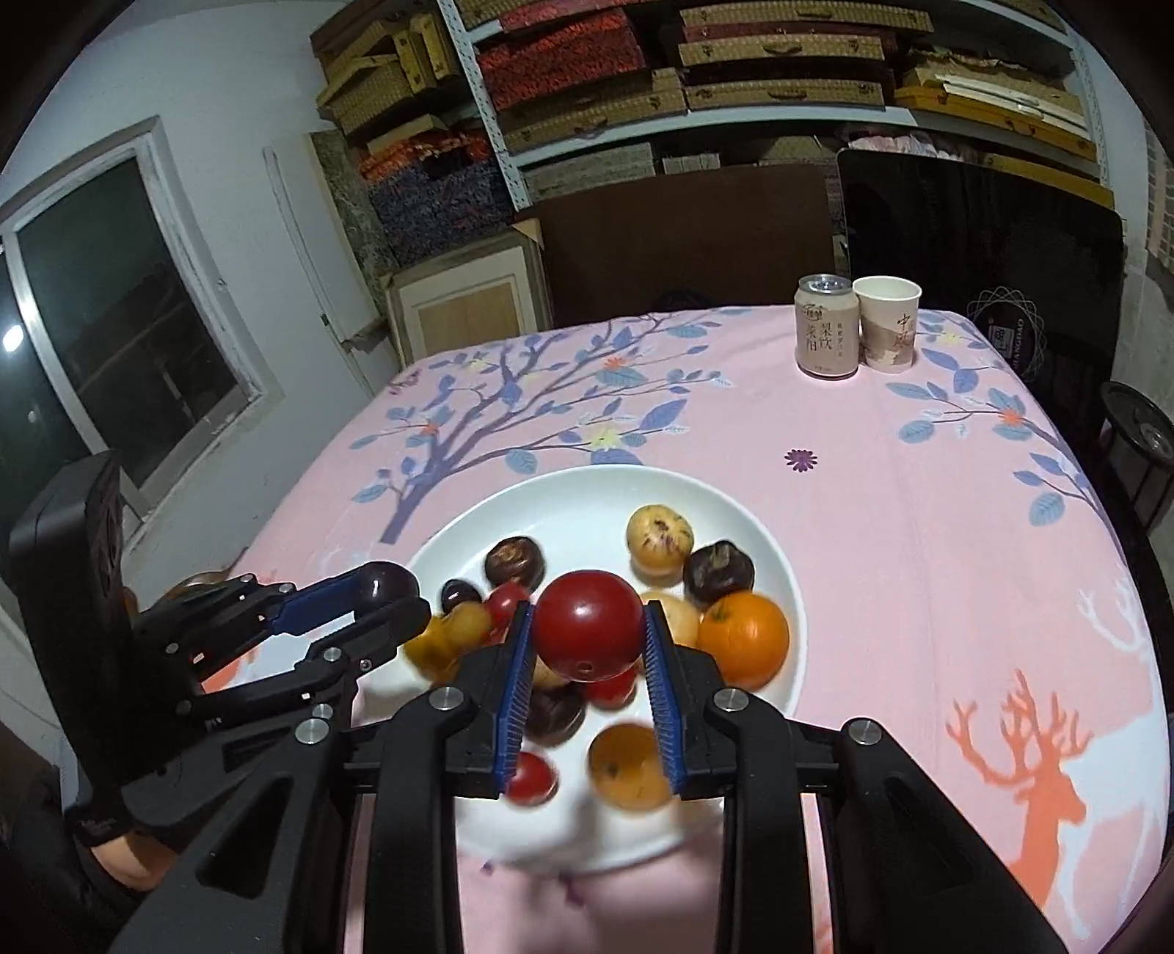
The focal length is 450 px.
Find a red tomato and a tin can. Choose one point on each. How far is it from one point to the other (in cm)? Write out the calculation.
Red tomato: pixel (588, 617), depth ≈ 10.5 cm
Tin can: pixel (825, 299), depth ≈ 33.9 cm
Gap in the image plane ≈ 29.8 cm
Depth gap = 33.9 − 10.5 = 23.4 cm
Distance = √(gap in the image plane² + depth gap²) = √(29.8² + 23.4²) = 37.9 cm
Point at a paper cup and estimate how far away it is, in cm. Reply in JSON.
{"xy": [890, 299], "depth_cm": 31.4}
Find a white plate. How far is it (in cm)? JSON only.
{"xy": [577, 511], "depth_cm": 32.3}
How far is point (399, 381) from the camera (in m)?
0.673
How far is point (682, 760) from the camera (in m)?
0.067
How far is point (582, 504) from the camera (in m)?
0.322
